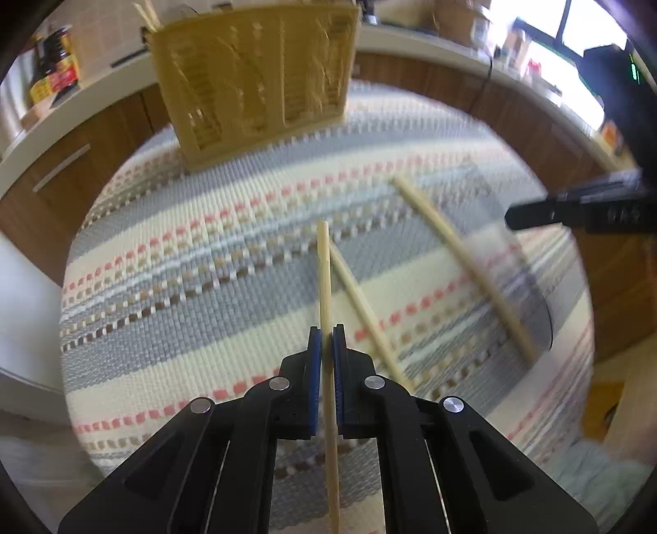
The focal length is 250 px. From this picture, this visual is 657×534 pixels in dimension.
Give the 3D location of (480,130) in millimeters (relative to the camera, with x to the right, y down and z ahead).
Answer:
(239, -223, 298)

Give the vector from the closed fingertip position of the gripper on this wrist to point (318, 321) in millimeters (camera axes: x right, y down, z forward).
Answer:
(-6, -6, 18)

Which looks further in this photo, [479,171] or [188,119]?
[479,171]

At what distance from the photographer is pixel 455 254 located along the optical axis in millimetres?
180

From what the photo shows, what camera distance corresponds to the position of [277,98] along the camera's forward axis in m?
0.181

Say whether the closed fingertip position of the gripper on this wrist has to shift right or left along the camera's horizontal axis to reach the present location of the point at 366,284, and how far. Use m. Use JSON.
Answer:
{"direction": "right", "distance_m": 0.025}

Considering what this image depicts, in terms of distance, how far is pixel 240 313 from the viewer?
0.146 meters

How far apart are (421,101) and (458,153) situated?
142 mm

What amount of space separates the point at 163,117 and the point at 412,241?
38.3 cm

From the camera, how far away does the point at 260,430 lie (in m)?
0.055

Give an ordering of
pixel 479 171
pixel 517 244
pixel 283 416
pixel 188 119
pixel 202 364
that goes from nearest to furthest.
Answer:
pixel 283 416 → pixel 202 364 → pixel 188 119 → pixel 517 244 → pixel 479 171

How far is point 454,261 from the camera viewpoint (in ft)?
0.579

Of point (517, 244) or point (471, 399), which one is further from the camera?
point (517, 244)

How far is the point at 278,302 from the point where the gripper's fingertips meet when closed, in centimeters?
4.0

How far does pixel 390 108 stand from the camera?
0.934 ft

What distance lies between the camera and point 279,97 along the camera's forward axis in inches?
7.16

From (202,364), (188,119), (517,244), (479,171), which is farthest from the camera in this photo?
(479,171)

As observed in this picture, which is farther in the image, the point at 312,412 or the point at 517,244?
the point at 517,244

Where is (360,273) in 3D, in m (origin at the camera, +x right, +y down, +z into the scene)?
(0.021, 0.001, 0.165)

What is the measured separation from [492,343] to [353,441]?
0.117 m

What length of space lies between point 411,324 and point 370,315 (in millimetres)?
27

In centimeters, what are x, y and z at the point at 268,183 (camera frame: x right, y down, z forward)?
(-5.0, -7.4, 19.8)

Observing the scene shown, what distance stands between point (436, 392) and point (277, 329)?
4.11 inches

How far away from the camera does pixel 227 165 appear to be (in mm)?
206

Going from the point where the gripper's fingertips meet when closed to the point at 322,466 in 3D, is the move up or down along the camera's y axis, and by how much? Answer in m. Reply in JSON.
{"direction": "down", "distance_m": 0.071}

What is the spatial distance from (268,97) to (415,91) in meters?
0.474

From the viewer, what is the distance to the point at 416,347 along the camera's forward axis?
14.5 cm
